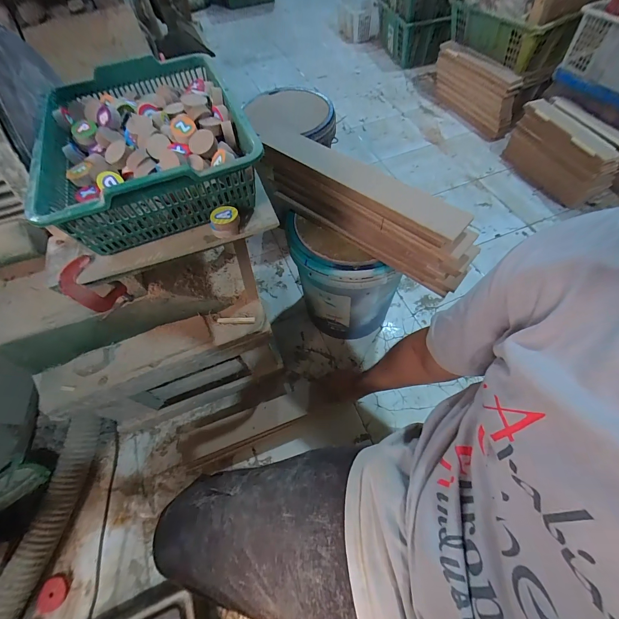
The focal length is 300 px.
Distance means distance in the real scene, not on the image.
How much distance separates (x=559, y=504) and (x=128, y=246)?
0.44m

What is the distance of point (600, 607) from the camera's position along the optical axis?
167 mm

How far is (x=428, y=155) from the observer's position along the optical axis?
140.1 centimetres

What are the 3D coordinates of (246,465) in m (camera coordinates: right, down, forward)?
(-0.167, 0.410, 0.789)

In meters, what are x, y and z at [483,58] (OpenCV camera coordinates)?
(0.798, -1.149, 1.361)

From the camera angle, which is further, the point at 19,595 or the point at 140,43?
the point at 140,43

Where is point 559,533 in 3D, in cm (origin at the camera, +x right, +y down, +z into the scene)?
(15.6, 13.9, 18.6)

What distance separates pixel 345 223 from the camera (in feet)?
2.01

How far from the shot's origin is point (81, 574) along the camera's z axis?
69.1 cm

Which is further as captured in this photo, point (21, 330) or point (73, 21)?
point (73, 21)

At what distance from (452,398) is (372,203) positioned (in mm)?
332

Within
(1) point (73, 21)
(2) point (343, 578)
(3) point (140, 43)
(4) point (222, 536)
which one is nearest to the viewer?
(2) point (343, 578)

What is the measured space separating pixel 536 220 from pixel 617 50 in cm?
57.4

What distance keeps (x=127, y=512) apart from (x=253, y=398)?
0.39 meters

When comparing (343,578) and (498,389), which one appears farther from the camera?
(343,578)

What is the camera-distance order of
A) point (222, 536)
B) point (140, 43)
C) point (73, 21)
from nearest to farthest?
point (222, 536) → point (73, 21) → point (140, 43)

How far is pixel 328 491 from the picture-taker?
1.298ft

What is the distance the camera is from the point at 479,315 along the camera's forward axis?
11.52 inches

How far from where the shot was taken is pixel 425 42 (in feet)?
5.81

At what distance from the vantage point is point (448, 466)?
0.30 meters

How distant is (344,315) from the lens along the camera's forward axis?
0.80 m

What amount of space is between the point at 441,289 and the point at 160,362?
0.55m

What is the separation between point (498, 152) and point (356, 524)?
63.34 inches
